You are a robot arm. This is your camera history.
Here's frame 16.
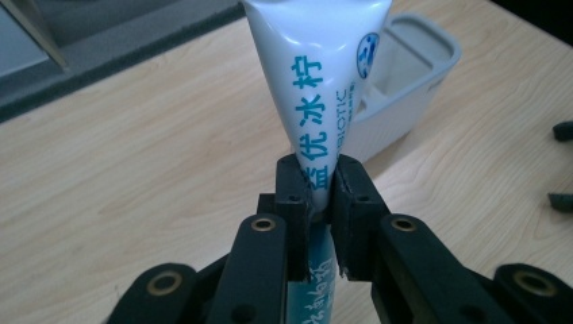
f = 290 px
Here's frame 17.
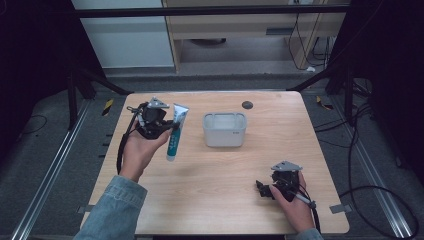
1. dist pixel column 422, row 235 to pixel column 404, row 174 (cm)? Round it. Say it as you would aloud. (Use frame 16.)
Twenty-eight centimetres.
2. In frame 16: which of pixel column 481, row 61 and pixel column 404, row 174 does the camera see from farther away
Pixel column 481, row 61.
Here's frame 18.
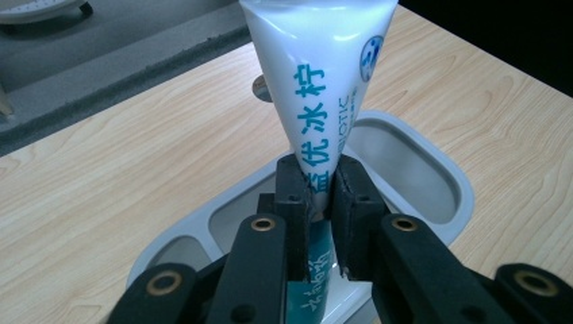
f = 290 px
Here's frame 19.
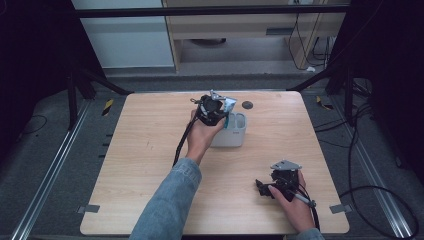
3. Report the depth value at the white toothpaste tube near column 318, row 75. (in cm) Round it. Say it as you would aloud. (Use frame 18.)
Seven centimetres.
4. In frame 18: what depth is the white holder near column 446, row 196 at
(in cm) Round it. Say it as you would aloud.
Fourteen centimetres.
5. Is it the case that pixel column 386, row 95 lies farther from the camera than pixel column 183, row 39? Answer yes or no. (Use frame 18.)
No.
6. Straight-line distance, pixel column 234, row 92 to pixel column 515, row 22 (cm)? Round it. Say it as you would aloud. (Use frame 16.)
Forty-five centimetres.
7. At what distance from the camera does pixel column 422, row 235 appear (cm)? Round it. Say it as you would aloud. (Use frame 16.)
Seven centimetres.
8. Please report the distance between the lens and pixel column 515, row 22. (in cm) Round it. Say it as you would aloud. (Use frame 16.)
Forty-five centimetres.
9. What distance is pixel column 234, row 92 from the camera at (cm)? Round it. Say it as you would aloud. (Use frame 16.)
Thirty-eight centimetres.
